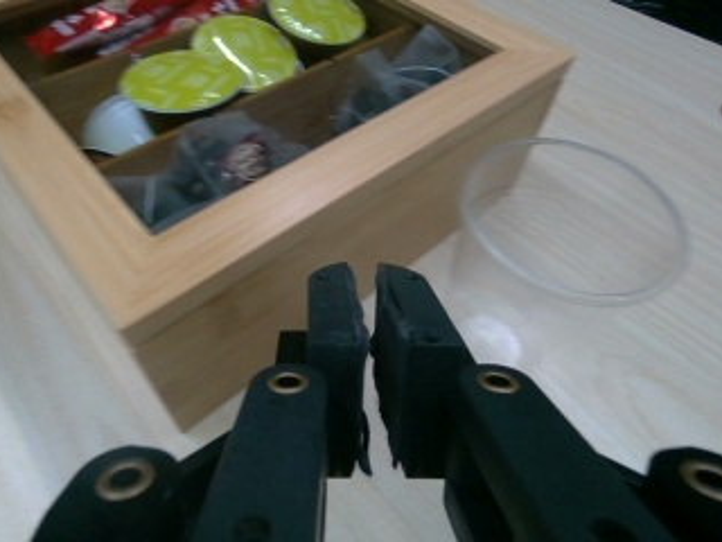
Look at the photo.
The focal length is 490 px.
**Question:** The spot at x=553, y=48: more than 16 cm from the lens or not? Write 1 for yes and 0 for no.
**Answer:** 1

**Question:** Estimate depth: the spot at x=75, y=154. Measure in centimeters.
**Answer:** 16.5

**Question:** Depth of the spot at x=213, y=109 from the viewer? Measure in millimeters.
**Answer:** 202

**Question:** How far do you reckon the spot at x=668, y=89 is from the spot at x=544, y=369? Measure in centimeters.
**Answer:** 28.3

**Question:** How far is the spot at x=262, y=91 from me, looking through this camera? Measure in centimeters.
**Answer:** 21.7

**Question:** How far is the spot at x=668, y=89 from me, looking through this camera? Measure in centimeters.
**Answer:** 39.1

